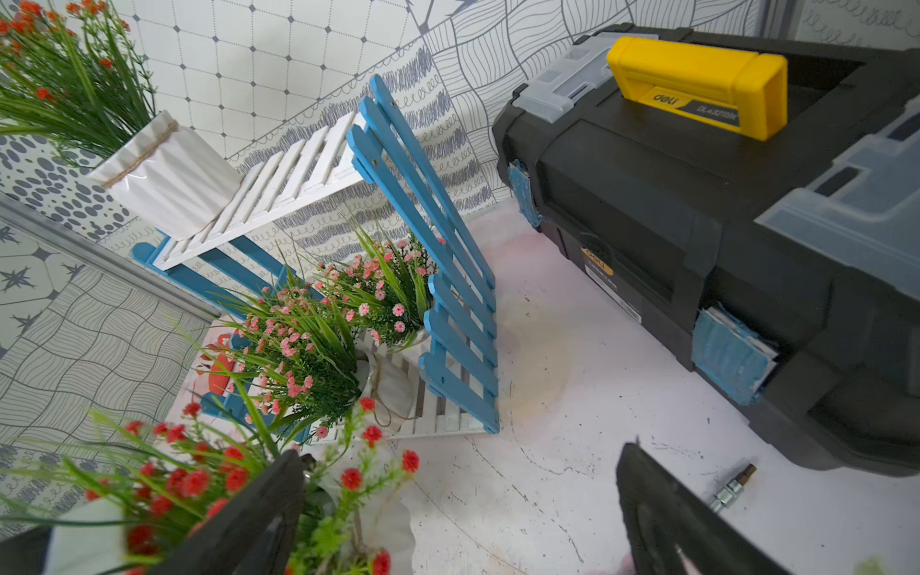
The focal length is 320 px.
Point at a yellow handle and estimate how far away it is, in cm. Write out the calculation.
Pixel: (696, 80)
Endpoints: (615, 77), (787, 100)
Apparent span = √((787 - 615)² + (100 - 77)²) = 174 px
Actual span ≈ 11.9 cm
Distance = focal length × actual span / apparent span = 320 × 11.9 / 174 = 21.9 cm
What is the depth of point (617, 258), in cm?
29.0
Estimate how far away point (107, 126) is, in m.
0.265
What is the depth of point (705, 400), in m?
0.299
